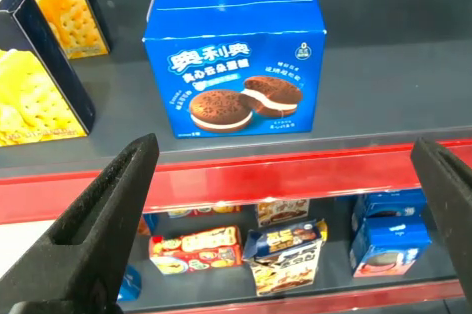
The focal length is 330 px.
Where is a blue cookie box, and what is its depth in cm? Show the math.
Location: (233, 31)
Endpoints: (149, 59), (321, 59)
Size in the image = 321 - 149 = 172 px
True size ≈ 11.3 cm
Depth = focal length * true size / size in the image = 330 * 11.3 / 172 = 21.7 cm
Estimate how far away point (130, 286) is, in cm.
57.8
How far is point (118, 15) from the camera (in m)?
0.39
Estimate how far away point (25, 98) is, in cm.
23.9
